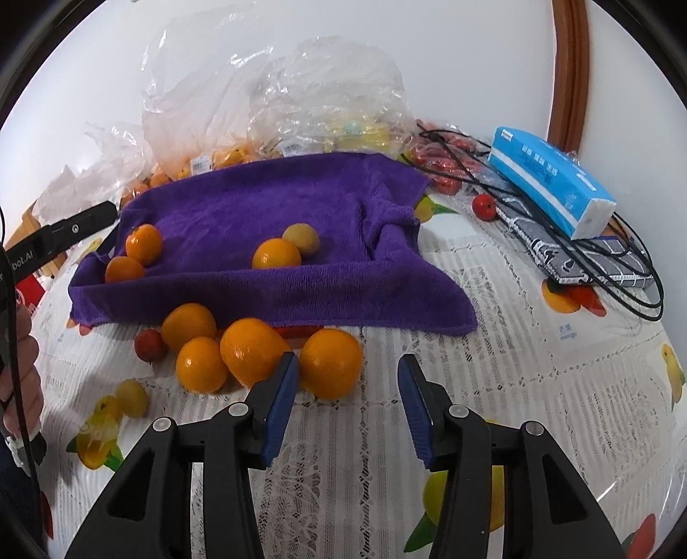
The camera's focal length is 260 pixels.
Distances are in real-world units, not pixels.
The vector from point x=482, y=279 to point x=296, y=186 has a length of 0.225 meters.
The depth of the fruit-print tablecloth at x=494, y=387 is 0.127 meters.
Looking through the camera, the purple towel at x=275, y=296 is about 0.150 meters away.
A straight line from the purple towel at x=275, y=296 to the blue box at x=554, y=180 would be 0.277 meters long.
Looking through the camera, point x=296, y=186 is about 0.288 meters away.
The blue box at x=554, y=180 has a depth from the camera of 0.187 meters.
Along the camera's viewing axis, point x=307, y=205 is 0.258 meters out.
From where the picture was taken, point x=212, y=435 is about 0.059 meters away.
